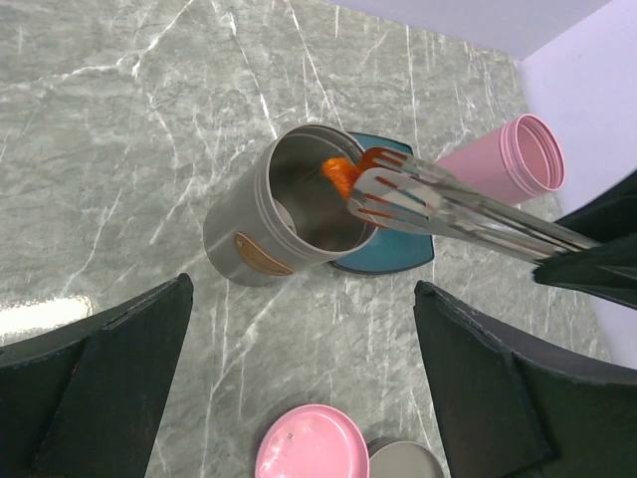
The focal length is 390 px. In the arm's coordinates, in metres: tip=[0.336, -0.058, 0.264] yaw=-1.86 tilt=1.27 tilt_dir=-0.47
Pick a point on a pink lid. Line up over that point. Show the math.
Pink lid: pixel (313, 442)
Where the gripper would land: (171, 338)
Error right in the image ≈ 0.148 m
Error up in the image ≈ -0.095 m
Image right, in the arm's axes = (cos(yaw), sin(yaw)) = (cos(-1.86), sin(-1.86)) = (-0.285, -0.958)
Image up, in the arm's axes = (-sin(yaw), cos(yaw)) = (0.958, -0.285)
Move = error right · image right + error up · image up = 0.148 · (-0.285, -0.958) + (-0.095) · (0.958, -0.285) = (-0.133, -0.115) m
Target = tip + move = (0.336, -0.058) + (-0.133, -0.115) = (0.203, -0.173) m
Length of the move = √((-0.133)² + (-0.115)²) = 0.176 m
Lined up before the move (within 0.02 m)? 0.176 ≥ 0.02, so no
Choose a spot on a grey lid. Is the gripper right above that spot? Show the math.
Grey lid: pixel (399, 458)
Where the gripper would land: (171, 338)
Error right in the image ≈ 0.259 m
Error up in the image ≈ -0.117 m
Image right, in the arm's axes = (cos(yaw), sin(yaw)) = (cos(-1.86), sin(-1.86)) = (-0.285, -0.958)
Image up, in the arm's axes = (-sin(yaw), cos(yaw)) = (0.958, -0.285)
Move = error right · image right + error up · image up = 0.259 · (-0.285, -0.958) + (-0.117) · (0.958, -0.285) = (-0.186, -0.215) m
Target = tip + move = (0.336, -0.058) + (-0.186, -0.215) = (0.150, -0.273) m
Length of the move = √((-0.186)² + (-0.215)²) = 0.284 m
Lined up (within 0.02 m)? 0.284 ≥ 0.02, so no
